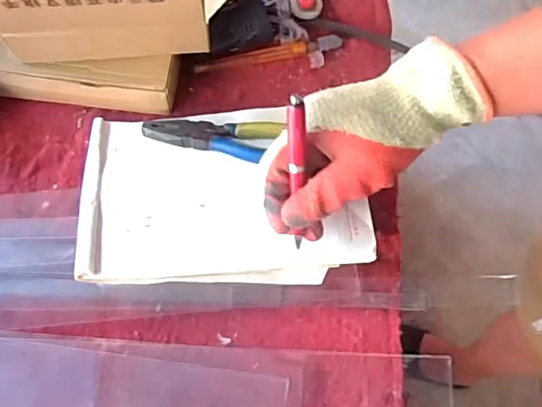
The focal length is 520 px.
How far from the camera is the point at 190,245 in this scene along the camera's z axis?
462 mm

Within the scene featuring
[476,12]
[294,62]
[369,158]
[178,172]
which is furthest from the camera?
[476,12]

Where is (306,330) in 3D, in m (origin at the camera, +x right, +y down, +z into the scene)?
(0.032, 0.114, 0.470)

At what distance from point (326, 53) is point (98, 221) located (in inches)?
11.59

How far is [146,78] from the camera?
19.89 inches

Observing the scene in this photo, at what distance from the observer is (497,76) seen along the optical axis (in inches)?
15.45

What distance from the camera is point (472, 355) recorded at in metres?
1.09

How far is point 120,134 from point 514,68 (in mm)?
357

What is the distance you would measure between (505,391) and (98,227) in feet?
3.77

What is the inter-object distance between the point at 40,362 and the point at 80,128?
23.1 centimetres

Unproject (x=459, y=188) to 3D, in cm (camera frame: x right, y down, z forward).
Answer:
(48.4, -3.8, 135.8)

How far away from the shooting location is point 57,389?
43.4cm

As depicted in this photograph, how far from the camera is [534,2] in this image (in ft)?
5.64

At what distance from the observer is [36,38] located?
47.0cm

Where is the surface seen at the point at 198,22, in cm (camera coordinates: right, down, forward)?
(-6.5, -16.1, 46.3)

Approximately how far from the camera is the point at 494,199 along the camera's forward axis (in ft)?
4.51

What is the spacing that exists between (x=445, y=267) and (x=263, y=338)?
3.204ft

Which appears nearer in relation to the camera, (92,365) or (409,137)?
(409,137)

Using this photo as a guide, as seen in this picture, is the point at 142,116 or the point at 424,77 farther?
the point at 142,116

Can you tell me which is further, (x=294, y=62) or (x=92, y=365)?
(x=294, y=62)

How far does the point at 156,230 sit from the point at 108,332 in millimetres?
100

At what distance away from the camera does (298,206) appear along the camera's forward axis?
0.39 meters

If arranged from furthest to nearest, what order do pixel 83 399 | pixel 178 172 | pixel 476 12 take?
pixel 476 12 > pixel 178 172 > pixel 83 399
